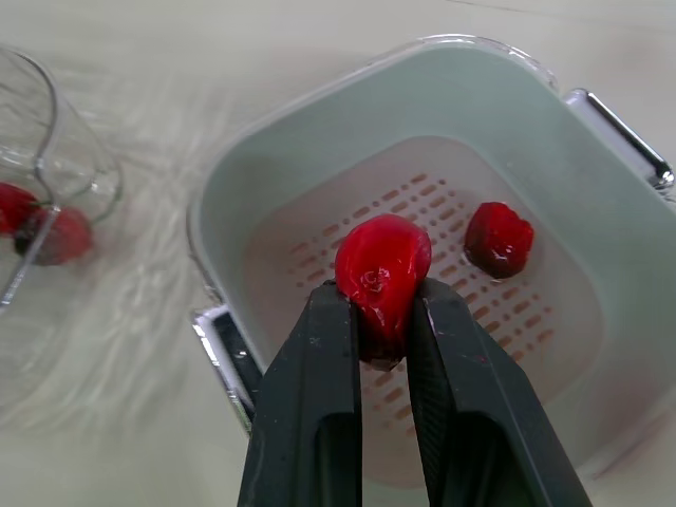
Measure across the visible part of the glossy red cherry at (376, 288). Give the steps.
Physical span ≈ 1.6 cm
Edges: (335, 277), (413, 299)
Span in the image = sqrt((413 - 335)^2 + (299 - 277)^2) = 81 px
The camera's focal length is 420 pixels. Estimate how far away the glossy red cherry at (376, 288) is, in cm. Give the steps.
Distance = focal length * physical span / span in the image = 420 * 1.6 / 81 = 8.3 cm
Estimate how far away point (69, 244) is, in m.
0.201
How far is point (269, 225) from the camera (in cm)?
19.4
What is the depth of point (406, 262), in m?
0.083
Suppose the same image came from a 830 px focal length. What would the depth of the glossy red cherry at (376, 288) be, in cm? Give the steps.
Distance = focal length * physical span / span in the image = 830 * 1.6 / 81 = 16.4 cm
